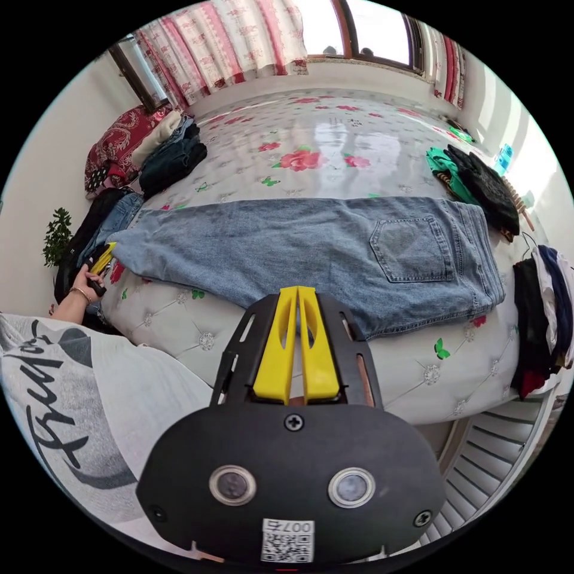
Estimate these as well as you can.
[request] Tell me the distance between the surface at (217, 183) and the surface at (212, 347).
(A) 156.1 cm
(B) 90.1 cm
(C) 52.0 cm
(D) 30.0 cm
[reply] (C) 52.0 cm
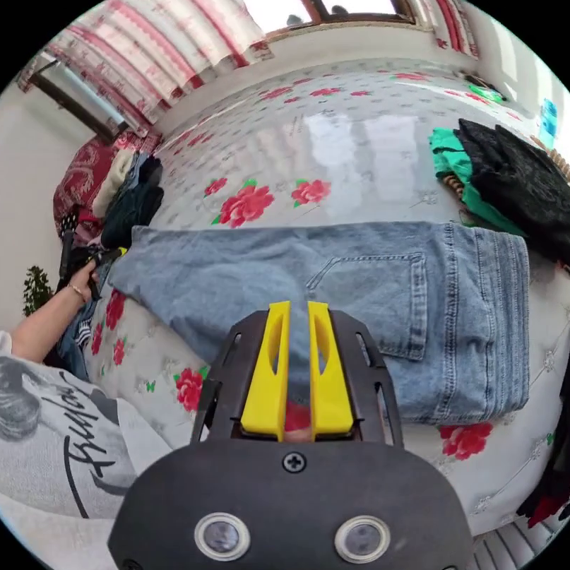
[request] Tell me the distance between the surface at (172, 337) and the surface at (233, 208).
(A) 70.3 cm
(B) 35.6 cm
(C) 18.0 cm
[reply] (B) 35.6 cm
